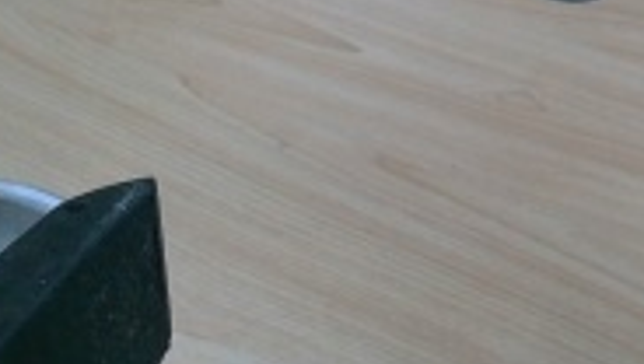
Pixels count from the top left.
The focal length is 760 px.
Who's closer to the camera, point [642, 187] or point [159, 68]? -> point [642, 187]
From where this photo was taken, how far away is point [414, 281] (centimetres)? Just the number. -> 25.3
Length of the straight line joining point [54, 358] and point [369, 362] (centimetres)? Just the number. -> 17.2
What's the z-distance of point [54, 358] from the camera (centimetres)? Just the number. -> 7.3
between point [428, 243] and point [246, 68] which is further from camera -> point [246, 68]
What distance separates point [159, 68] from point [246, 68] (centimetres)? Just the number. -> 3.6
Length of the straight line joining point [414, 281] and point [428, 243] (centimetres)? Just the number. -> 1.7
What is the distance between the camera and point [369, 362] (centimetres)? Just the number. -> 23.5
